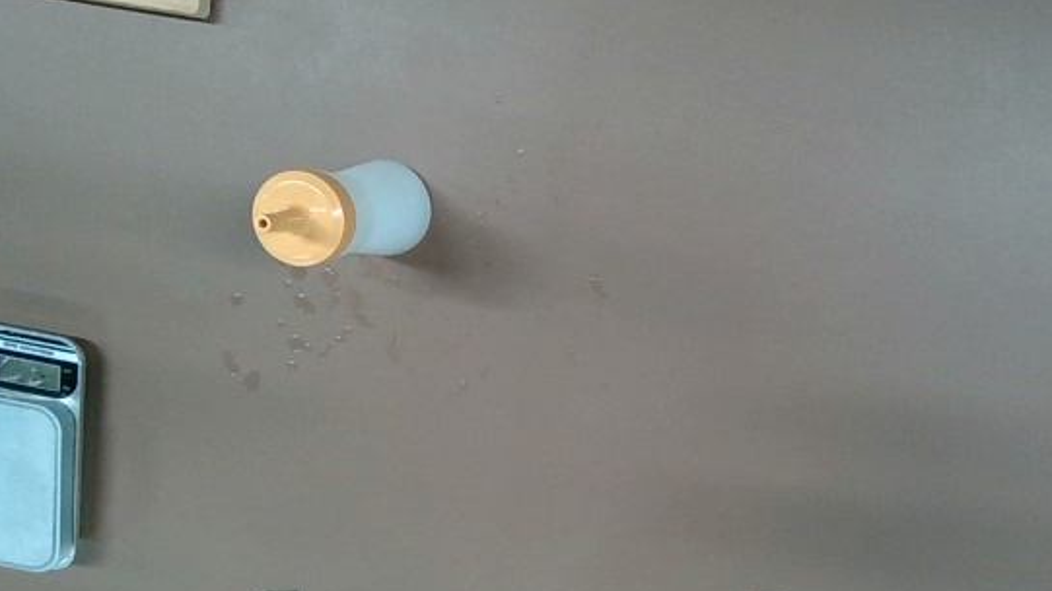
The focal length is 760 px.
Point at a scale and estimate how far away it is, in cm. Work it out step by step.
Location: (18, 380)
Edges: (18, 327), (18, 568)
Size in pixels = 568 - 327 = 241 px
Real size: about 20.0 cm
Distance from the camera = focal length * real size / size in pixels = 760 * 20.0 / 241 = 63.1 cm
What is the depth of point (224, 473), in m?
0.626
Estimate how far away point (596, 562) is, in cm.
61.9
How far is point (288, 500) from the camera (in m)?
0.627
